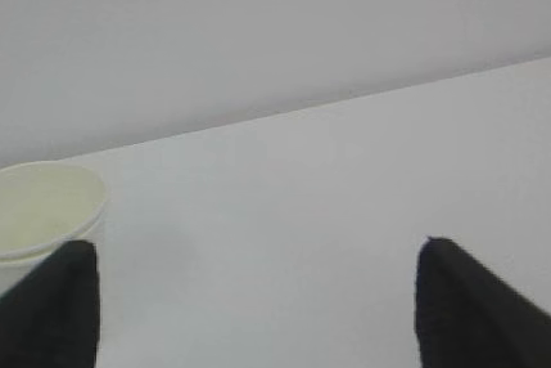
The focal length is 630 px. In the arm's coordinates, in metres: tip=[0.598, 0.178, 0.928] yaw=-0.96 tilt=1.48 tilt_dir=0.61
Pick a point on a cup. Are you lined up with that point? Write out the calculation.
Cup: at (25, 216)
Where the gripper would land if lowered vertically: below the image
Offset right in the image ≈ -0.109 m
Offset up in the image ≈ 0.160 m
Image right, in the arm's axes = (cos(yaw), sin(yaw)) = (cos(-0.96), sin(-0.96)) = (0.574, -0.819)
Image up, in the arm's axes = (-sin(yaw), cos(yaw)) = (0.819, 0.574)
Move = offset right × image right + offset up × image up = -0.109 × (0.574, -0.819) + 0.160 × (0.819, 0.574) = (0.068, 0.181) m
Goal = tip + move = (0.598, 0.178) + (0.068, 0.181) = (0.666, 0.359) m
Distance to move = √(0.068² + 0.181²) = 0.193 m
Lined up (within 0.02 m)? 0.193 ≥ 0.02, so no
